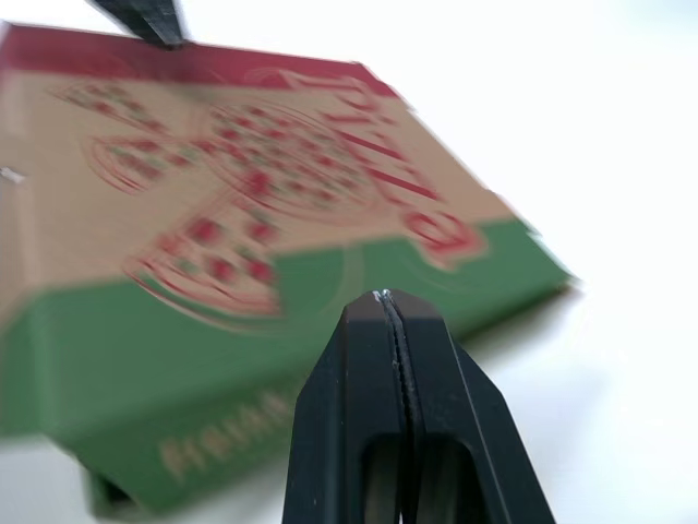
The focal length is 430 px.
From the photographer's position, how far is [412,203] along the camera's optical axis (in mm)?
203

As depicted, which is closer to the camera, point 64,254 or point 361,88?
point 64,254

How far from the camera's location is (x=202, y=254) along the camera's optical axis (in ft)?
0.457

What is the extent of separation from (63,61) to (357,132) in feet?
0.457

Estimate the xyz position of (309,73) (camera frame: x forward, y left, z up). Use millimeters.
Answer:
(261, 25, 116)

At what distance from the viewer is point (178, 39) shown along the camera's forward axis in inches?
6.80

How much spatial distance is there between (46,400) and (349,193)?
132 millimetres

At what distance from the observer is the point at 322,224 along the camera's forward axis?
0.169m

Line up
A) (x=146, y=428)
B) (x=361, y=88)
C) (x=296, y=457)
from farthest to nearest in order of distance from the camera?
1. (x=361, y=88)
2. (x=146, y=428)
3. (x=296, y=457)

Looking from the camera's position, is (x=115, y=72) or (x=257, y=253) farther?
(x=115, y=72)

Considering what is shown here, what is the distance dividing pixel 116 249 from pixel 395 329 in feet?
0.322

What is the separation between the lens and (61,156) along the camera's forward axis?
5.97 inches

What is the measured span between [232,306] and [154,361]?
2.8 centimetres

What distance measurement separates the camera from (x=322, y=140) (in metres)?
0.215

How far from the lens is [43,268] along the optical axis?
11.9 cm

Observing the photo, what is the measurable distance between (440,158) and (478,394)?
0.199 m

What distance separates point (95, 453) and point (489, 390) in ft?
0.300

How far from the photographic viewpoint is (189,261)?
0.135 meters

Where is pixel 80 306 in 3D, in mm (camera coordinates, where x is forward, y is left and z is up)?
(115, 73, -11)

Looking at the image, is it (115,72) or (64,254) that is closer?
(64,254)

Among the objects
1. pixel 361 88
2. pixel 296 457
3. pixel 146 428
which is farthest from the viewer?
pixel 361 88

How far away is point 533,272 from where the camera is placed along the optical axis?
0.197 m

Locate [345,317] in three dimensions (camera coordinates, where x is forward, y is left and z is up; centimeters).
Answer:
(7.7, 0.1, -1.0)
